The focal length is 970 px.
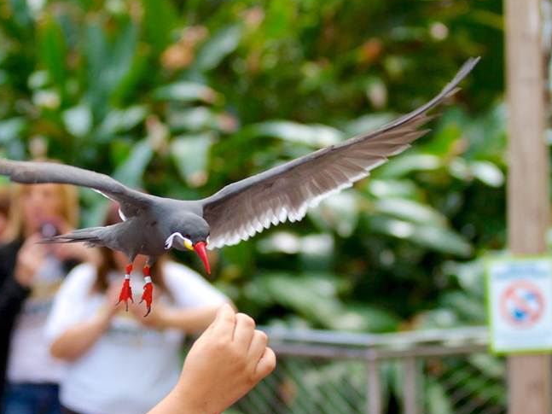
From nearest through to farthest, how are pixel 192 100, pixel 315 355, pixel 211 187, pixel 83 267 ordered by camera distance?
pixel 83 267, pixel 315 355, pixel 211 187, pixel 192 100

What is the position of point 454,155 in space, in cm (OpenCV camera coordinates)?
(111, -32, 613)

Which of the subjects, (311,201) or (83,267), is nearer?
(311,201)

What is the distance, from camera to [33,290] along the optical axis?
3.51 m

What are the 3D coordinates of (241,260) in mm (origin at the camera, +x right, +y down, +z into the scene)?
(-183, 289, 5205)

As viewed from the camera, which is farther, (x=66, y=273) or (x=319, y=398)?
(x=319, y=398)

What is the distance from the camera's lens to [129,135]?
6.02 metres

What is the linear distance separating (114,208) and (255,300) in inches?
97.8

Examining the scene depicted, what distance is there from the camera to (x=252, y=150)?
568 centimetres

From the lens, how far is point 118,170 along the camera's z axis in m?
5.10

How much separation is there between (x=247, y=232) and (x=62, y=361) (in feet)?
6.17

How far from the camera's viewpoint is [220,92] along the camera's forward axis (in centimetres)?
641

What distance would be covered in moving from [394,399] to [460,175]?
1.59 meters

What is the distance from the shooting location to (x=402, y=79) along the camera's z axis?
23.9ft

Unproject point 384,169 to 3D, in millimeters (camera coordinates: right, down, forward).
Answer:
(650, -226, 5871)

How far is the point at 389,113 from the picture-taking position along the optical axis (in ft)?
23.2

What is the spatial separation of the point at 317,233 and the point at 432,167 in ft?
2.63

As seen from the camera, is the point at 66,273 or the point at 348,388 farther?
the point at 348,388

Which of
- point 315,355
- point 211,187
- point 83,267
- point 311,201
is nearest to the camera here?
point 311,201

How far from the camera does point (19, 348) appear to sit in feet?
11.7

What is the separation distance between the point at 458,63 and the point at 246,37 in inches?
76.9

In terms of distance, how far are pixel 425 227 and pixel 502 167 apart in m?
0.80

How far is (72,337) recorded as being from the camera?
2.96m
